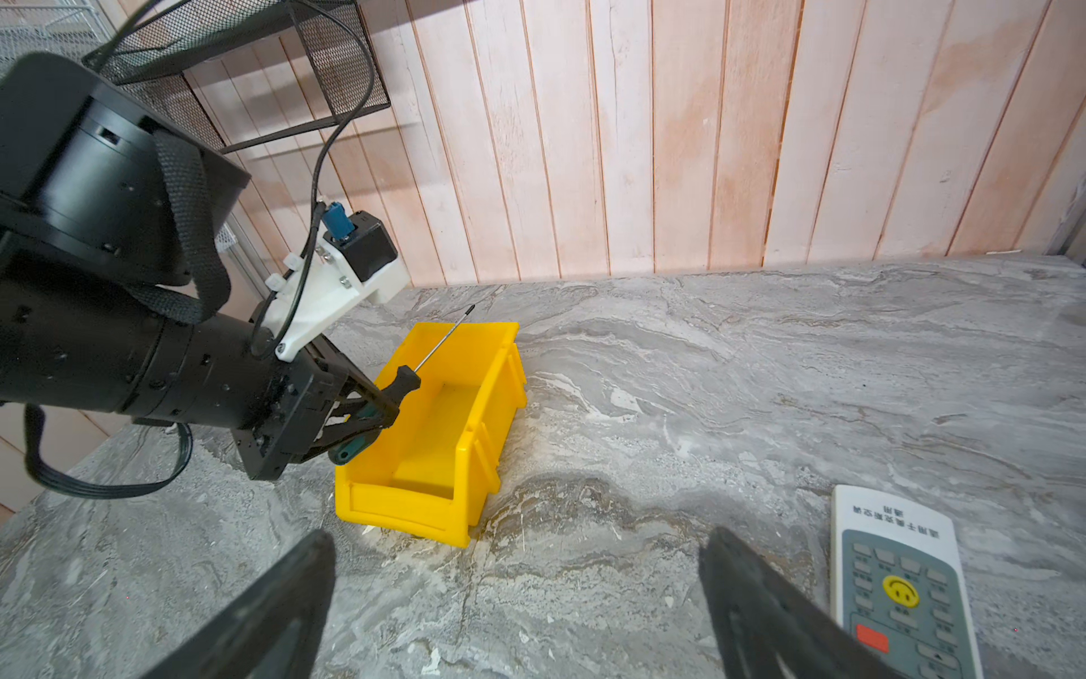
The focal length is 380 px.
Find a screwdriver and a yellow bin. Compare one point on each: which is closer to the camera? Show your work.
Screwdriver: pixel (405, 383), depth ≈ 30.7 cm
Yellow bin: pixel (443, 484), depth ≈ 34.1 cm
Depths: 30.7 < 34.1
Closer: screwdriver
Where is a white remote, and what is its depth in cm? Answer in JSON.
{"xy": [895, 576], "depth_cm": 21.0}
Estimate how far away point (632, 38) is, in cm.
42.6
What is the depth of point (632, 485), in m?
0.303
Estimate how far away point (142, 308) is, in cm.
17.1
